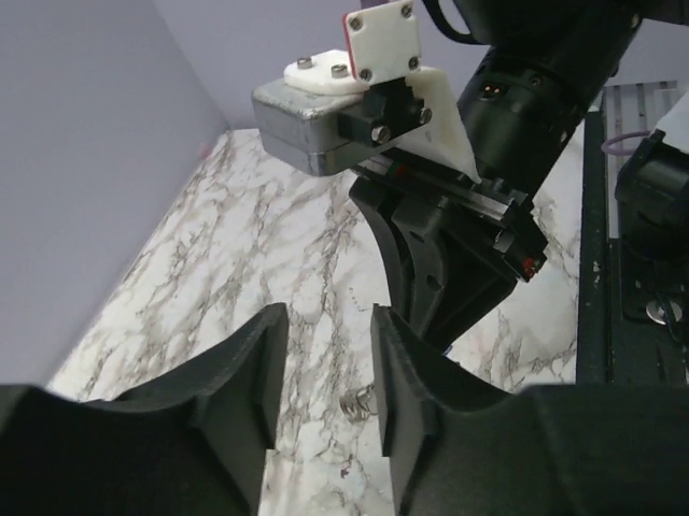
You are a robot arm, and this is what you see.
Which is at less depth: the spot at pixel (660,126) or the spot at pixel (310,400)?
That would be the spot at pixel (660,126).
